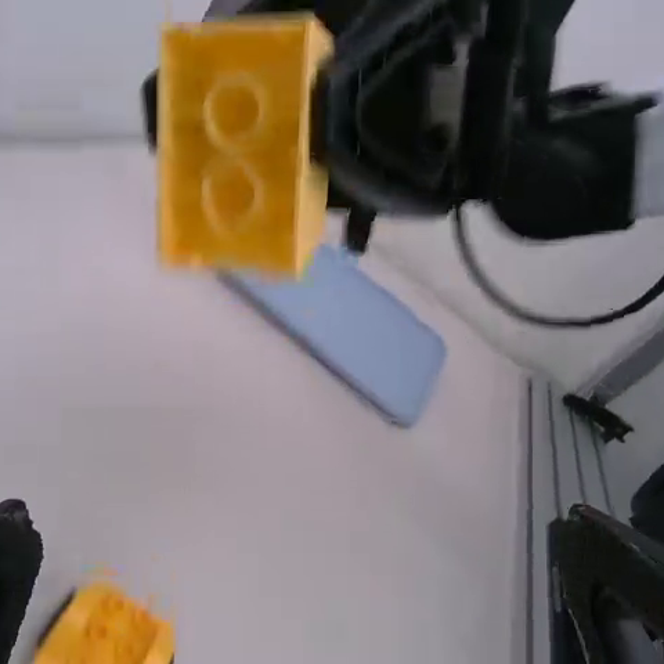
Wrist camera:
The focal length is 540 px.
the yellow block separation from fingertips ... 2.9 inches
